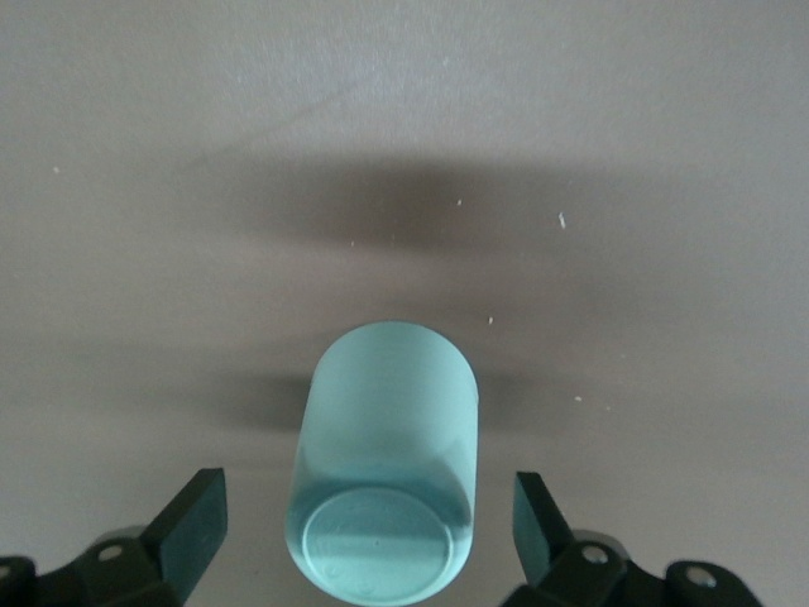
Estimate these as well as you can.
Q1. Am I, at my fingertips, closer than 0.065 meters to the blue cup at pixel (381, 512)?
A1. yes

